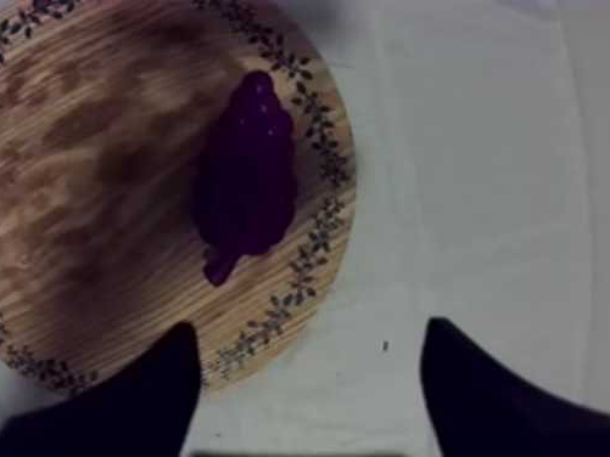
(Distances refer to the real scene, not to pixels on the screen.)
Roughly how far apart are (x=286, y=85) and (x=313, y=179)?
66mm

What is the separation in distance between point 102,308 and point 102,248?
0.04 m

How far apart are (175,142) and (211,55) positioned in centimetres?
6.2

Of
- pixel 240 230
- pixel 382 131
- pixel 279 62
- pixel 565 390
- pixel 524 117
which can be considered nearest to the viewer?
pixel 240 230

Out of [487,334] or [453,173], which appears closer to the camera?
[453,173]

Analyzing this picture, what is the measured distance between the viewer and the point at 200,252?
30.8cm

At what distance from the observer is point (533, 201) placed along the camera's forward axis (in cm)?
38.2

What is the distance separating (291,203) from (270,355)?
0.11 metres

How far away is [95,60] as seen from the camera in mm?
273

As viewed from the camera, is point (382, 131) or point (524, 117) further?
point (524, 117)

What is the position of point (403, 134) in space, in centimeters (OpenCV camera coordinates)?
(7.2, -7.0, 33.9)

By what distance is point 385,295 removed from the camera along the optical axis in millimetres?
352

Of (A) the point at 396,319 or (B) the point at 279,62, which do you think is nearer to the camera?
(B) the point at 279,62

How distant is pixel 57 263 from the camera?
0.28m

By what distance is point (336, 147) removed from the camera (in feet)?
1.04

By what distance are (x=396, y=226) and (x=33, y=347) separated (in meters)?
0.28

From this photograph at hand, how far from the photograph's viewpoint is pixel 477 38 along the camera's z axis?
345 millimetres

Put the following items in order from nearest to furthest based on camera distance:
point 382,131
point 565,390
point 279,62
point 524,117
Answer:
point 279,62
point 382,131
point 524,117
point 565,390

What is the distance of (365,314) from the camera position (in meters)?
0.35

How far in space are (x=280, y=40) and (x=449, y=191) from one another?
0.17m

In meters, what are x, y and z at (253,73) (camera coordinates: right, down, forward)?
(-0.032, -0.095, 0.279)

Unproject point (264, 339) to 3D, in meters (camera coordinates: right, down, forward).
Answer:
(-0.028, 0.076, 0.318)

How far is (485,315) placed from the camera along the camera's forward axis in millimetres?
383
